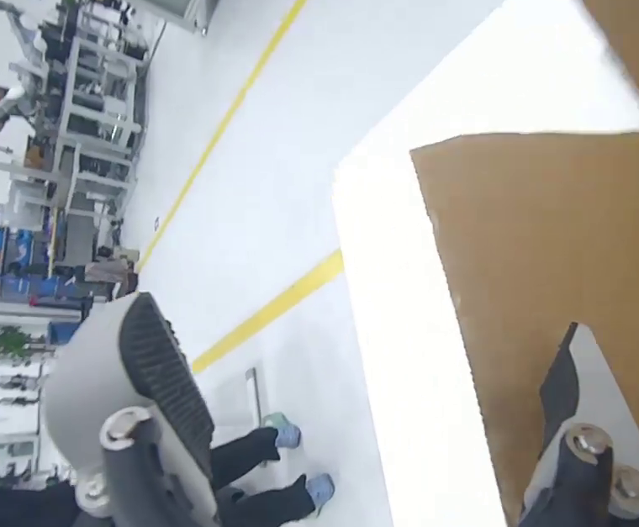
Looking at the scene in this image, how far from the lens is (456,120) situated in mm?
467

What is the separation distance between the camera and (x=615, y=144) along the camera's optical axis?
16.5cm

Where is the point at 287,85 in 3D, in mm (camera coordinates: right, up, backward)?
(-154, 890, -2129)

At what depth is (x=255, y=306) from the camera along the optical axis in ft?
6.903

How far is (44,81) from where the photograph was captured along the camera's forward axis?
4163 millimetres

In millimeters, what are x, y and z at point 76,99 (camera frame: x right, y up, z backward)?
(-2339, 1577, -4214)

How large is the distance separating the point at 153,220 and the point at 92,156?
49.48 inches

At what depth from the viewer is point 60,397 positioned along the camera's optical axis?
0.090m

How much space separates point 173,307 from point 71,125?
245.1cm

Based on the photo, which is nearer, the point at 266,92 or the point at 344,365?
the point at 344,365

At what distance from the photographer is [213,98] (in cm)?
292.1

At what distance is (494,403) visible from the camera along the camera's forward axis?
0.123m

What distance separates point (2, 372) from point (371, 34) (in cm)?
669.5

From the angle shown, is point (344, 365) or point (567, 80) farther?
point (344, 365)

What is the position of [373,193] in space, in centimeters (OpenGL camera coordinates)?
(7.6, 9.7, -57.1)

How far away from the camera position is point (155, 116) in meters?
4.046

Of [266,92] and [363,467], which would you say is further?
[266,92]

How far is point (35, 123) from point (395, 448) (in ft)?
16.517

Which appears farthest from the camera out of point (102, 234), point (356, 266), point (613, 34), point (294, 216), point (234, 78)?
point (102, 234)

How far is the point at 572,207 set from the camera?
0.149m

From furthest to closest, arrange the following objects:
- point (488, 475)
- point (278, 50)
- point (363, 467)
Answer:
point (278, 50) > point (363, 467) > point (488, 475)

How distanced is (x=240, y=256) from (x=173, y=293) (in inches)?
42.08

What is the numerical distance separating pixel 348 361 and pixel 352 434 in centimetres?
26.7
